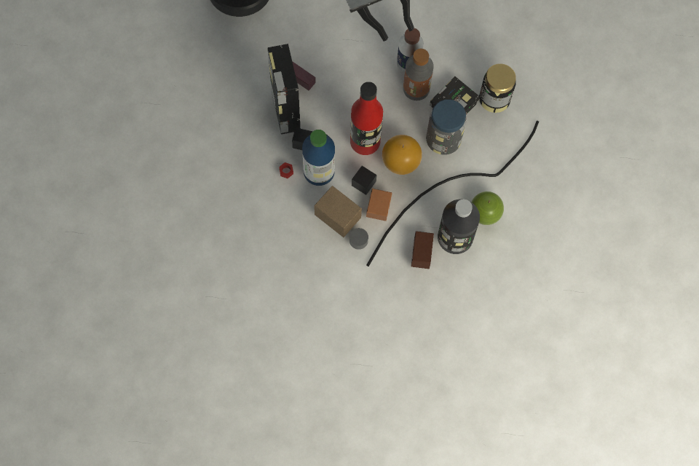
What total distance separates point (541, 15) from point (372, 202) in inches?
21.67

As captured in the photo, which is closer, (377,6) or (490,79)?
(490,79)

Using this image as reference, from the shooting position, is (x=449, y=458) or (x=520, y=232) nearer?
(x=449, y=458)

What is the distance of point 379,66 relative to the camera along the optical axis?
254.9 cm

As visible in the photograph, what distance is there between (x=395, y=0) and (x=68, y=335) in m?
0.943

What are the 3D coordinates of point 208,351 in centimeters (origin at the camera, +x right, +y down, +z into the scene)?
(-26.2, 22.0, 234.5)

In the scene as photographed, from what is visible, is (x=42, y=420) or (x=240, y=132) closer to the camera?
(x=42, y=420)

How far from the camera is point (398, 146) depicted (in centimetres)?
241.3

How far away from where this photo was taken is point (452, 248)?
7.842 feet

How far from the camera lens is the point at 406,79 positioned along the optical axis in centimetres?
246.5

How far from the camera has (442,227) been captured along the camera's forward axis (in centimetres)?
234.5

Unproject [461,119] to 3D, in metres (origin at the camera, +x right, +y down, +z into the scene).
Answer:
(0.211, -0.215, 2.383)

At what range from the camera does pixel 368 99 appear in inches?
89.81

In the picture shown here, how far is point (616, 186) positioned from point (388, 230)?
457mm

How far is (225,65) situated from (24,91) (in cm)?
40.3

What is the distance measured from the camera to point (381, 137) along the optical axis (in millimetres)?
2496

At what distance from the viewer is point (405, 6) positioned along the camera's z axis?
2148mm

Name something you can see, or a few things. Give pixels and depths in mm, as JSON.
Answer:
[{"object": "cube", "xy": [364, 180], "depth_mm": 2428}, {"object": "block", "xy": [378, 204], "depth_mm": 2418}]
